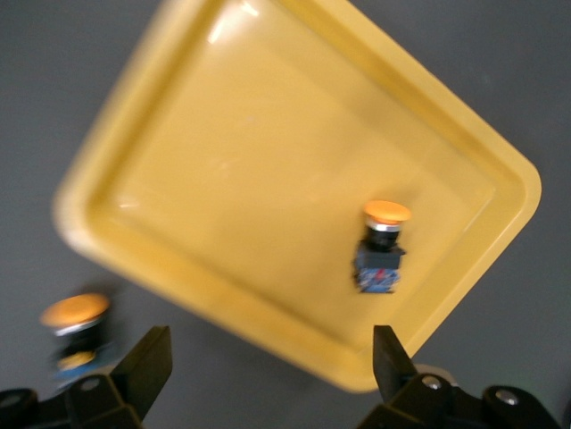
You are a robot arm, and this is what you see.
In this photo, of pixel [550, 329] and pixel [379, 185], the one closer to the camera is pixel [379, 185].
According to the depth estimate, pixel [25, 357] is 12.7 inches from the camera.
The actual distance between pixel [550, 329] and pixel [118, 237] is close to 17.7 inches.
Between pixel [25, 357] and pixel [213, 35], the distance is 13.3 inches.
